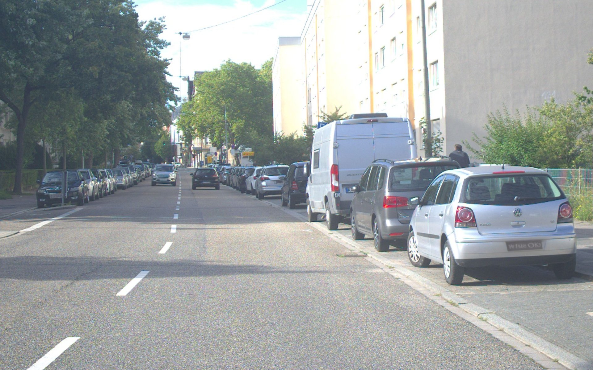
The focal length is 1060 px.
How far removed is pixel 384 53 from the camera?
2913 inches

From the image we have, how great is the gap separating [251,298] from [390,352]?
3694 mm

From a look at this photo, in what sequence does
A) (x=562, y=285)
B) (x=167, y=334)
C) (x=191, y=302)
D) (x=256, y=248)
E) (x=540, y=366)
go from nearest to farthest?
(x=540, y=366) < (x=167, y=334) < (x=191, y=302) < (x=562, y=285) < (x=256, y=248)

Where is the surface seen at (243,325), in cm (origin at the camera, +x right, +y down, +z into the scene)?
(-49, 138, 1016)

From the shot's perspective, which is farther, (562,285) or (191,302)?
(562,285)

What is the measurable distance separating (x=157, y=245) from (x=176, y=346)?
430 inches

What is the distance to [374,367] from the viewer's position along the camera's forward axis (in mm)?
8015

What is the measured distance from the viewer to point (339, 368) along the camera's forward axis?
8.06 metres

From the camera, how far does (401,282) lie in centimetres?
1380

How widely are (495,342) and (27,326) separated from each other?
4327mm

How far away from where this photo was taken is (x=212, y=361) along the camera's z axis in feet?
27.0

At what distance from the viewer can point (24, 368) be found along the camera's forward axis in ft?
26.0

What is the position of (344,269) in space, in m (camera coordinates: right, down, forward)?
(0.75, 1.31, 15.77)

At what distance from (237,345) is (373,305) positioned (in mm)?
3043

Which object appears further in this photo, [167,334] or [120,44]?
[120,44]

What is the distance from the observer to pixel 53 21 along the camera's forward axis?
30.9 m

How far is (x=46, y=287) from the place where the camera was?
42.7 ft

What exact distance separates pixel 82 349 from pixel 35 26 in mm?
22696

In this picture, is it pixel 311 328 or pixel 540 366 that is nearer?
pixel 540 366

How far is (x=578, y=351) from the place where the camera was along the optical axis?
848cm

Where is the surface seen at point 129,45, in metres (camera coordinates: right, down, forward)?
(-8.76, -7.14, 56.11)

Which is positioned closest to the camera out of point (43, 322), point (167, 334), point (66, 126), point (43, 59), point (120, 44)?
point (167, 334)

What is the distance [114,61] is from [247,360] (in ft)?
151
